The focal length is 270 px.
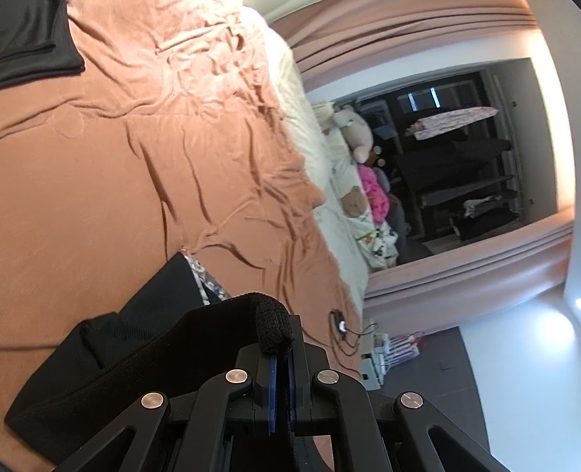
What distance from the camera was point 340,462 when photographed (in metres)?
0.05

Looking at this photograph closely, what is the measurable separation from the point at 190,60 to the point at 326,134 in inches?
46.80

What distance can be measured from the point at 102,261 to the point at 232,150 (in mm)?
446

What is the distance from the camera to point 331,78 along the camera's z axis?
4.510ft

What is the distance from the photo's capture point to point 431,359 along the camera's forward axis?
1.76m

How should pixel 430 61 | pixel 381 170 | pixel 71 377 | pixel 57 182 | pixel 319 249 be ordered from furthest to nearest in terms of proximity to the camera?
pixel 381 170
pixel 430 61
pixel 319 249
pixel 57 182
pixel 71 377

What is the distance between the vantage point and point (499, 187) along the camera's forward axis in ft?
5.73

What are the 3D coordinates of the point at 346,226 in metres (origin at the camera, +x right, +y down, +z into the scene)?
(0.333, -0.061, 1.605)

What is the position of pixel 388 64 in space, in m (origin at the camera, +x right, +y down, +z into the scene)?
(0.573, -0.996, 1.271)

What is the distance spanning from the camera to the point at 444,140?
1734 mm

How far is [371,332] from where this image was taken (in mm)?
1763

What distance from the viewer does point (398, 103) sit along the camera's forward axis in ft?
7.07

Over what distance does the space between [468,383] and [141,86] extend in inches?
89.54

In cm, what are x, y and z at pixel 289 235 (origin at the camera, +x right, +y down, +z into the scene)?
(-0.2, -0.2, 76.6)

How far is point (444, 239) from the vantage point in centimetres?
243.6

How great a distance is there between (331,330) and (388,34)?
59.28 inches

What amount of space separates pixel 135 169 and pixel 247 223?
0.31 meters

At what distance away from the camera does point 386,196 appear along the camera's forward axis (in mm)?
1869

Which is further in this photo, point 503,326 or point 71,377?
point 503,326

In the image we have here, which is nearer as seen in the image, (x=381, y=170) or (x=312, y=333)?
(x=312, y=333)

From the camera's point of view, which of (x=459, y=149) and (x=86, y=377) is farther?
(x=459, y=149)

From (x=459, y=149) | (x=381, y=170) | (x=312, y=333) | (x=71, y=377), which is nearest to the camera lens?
(x=71, y=377)

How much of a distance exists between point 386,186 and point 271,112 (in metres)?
1.32
